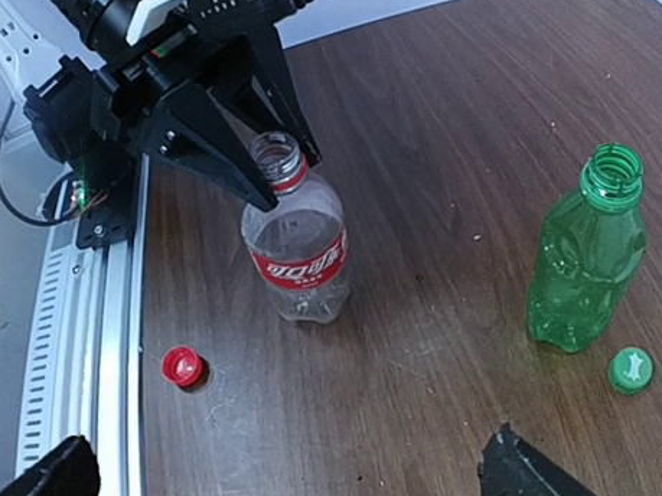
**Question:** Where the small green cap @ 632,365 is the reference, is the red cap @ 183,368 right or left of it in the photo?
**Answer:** left

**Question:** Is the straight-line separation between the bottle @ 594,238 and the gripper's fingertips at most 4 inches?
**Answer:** no

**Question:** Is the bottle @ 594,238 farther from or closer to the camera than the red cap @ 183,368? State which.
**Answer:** closer

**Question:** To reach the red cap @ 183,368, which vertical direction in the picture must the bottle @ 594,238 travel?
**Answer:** down

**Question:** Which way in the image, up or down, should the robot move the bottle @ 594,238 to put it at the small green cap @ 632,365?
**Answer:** down

